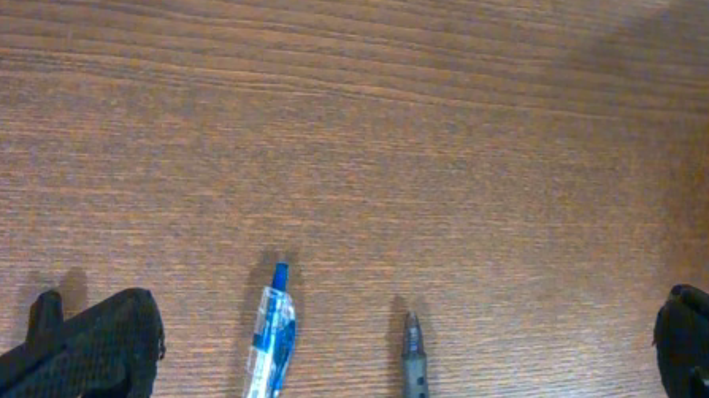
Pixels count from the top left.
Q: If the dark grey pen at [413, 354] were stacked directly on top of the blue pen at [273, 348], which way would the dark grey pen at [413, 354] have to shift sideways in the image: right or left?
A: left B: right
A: A
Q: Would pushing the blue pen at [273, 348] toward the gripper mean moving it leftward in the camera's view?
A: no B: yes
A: A
